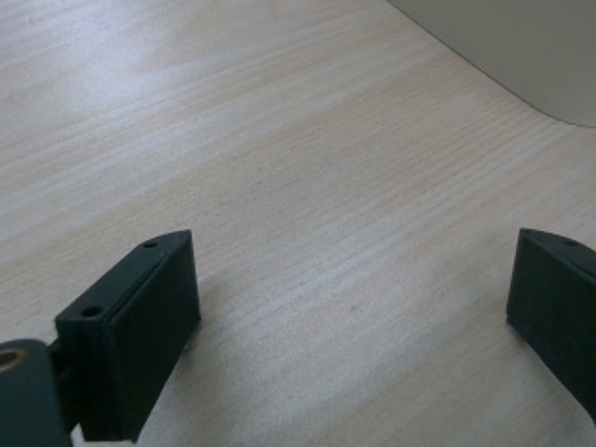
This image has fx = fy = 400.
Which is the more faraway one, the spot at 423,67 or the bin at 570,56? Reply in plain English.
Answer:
From the camera's viewpoint, the farther of the spot at 423,67 and the bin at 570,56 is the spot at 423,67.
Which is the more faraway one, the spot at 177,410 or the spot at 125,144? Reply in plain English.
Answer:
From the camera's viewpoint, the farther of the spot at 177,410 and the spot at 125,144 is the spot at 125,144.
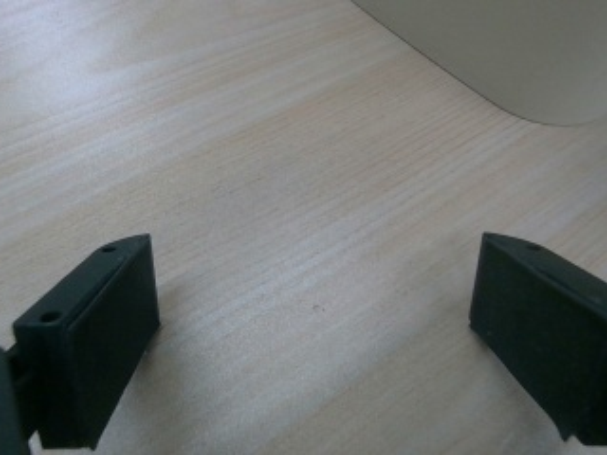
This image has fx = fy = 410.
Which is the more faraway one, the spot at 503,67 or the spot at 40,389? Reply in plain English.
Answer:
From the camera's viewpoint, the farther of the spot at 503,67 and the spot at 40,389 is the spot at 503,67.
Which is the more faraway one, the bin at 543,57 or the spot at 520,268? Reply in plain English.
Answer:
From the camera's viewpoint, the farther of the bin at 543,57 and the spot at 520,268 is the bin at 543,57.
